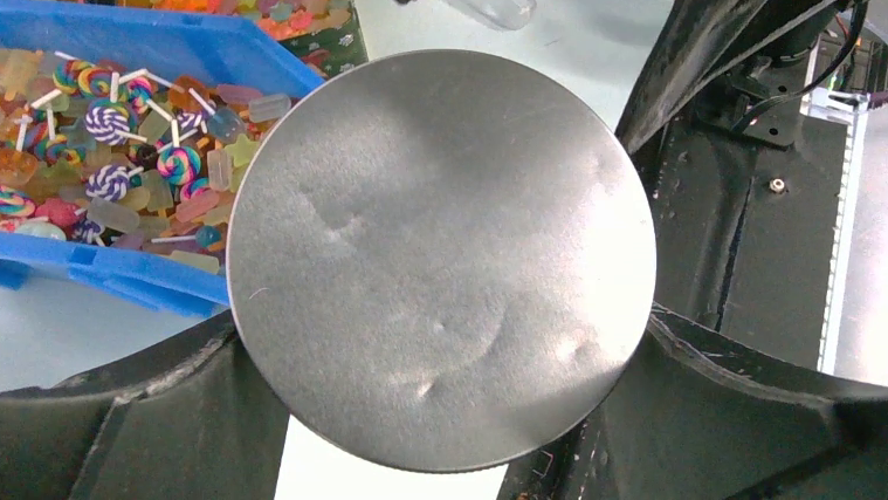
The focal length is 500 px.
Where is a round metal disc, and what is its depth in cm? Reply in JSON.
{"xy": [442, 237], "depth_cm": 9.5}
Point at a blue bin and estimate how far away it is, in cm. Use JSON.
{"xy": [212, 48], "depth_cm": 29.1}
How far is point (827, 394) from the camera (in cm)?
6.0
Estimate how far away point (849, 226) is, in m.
0.332
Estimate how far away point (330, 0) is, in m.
0.419
